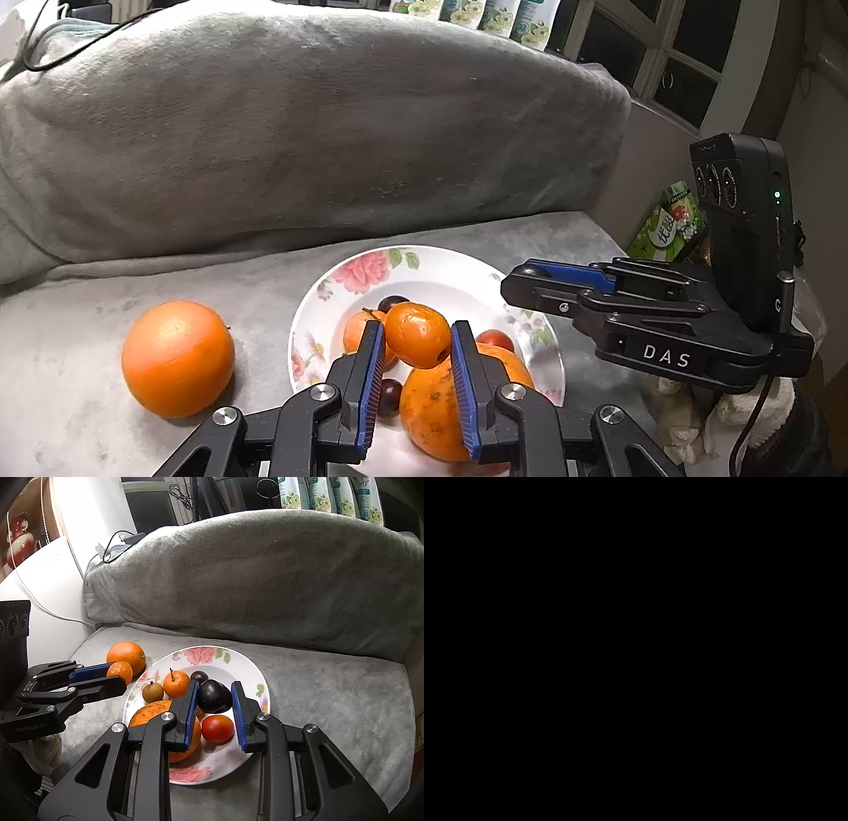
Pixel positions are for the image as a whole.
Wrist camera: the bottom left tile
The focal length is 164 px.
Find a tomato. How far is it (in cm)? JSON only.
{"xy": [218, 728], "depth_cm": 14.1}
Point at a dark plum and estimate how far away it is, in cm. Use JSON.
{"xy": [214, 696], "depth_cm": 10.6}
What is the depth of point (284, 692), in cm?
18.2
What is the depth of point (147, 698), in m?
0.188
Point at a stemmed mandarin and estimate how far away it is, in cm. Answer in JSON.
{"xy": [176, 683], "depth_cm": 19.4}
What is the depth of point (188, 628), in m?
0.317
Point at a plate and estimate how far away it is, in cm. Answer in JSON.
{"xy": [233, 757], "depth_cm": 12.1}
